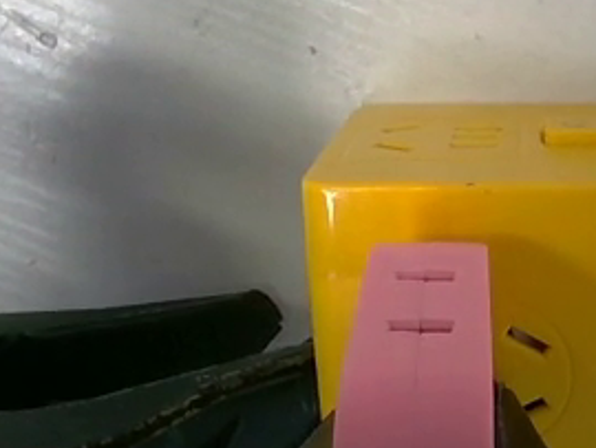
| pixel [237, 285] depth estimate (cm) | 21.5 |
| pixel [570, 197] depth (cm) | 12.8 |
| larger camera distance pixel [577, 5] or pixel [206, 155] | pixel [206, 155] |
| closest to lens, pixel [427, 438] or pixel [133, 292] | pixel [427, 438] |
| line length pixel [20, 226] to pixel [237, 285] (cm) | 5.3 |
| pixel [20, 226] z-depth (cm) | 22.2 |
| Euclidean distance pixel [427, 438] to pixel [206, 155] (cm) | 12.5 |
